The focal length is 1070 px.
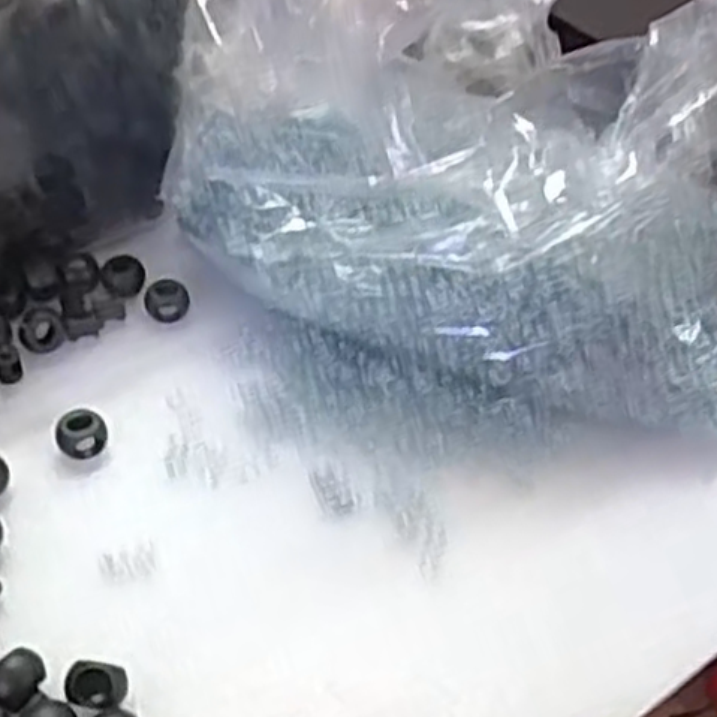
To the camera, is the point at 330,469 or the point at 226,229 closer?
the point at 330,469

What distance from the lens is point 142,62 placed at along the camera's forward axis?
410 mm

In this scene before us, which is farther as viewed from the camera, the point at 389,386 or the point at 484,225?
the point at 389,386

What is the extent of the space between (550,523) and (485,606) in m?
0.044

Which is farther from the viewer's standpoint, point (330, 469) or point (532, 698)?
point (330, 469)

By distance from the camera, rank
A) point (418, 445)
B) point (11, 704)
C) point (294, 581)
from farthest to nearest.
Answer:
1. point (418, 445)
2. point (294, 581)
3. point (11, 704)

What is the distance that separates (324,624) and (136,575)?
0.063 meters

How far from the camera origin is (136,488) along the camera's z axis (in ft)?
1.199

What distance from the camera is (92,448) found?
0.374 metres

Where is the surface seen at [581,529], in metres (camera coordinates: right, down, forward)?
(0.077, 0.059, 0.367)

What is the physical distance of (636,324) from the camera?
0.370 m

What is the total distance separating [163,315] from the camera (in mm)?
427

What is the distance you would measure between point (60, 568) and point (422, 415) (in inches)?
5.42

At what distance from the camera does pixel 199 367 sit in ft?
1.330

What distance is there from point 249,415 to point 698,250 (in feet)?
0.564

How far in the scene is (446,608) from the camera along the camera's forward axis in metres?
0.336

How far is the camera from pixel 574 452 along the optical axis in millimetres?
383

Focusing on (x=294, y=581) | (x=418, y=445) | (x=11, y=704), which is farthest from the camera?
(x=418, y=445)

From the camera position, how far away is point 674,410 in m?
0.381

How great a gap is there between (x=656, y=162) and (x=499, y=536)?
0.137 m

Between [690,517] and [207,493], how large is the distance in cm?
16.9

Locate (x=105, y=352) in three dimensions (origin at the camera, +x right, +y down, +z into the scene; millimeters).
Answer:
(-98, -2, 413)

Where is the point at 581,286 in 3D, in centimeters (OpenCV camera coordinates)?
(7.6, -2.4, 36.6)
